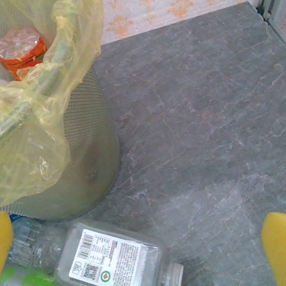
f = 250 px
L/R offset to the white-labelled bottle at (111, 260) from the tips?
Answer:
3.3 cm left
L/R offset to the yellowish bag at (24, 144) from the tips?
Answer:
8.1 cm left
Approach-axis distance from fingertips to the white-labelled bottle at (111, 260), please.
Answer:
14.9 cm
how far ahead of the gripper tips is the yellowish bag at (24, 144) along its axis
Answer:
8.9 cm
